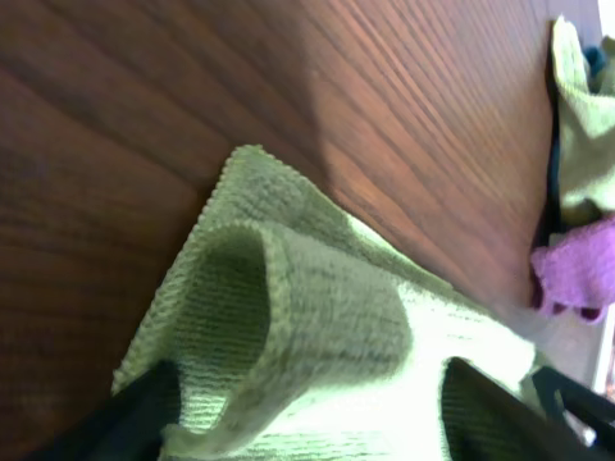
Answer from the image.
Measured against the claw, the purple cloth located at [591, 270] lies right.
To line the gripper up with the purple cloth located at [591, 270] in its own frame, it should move 0.229m to the right and 0.100m down.
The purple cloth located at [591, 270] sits 0.326m from the camera.
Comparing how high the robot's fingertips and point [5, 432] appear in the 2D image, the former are higher.
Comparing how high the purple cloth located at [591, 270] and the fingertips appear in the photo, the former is higher.
